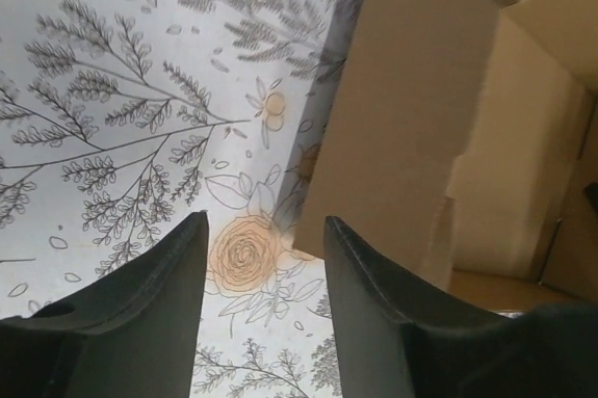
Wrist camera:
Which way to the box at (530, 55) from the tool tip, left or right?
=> Right.
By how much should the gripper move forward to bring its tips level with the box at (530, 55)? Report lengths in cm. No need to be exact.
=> 19 centimeters.
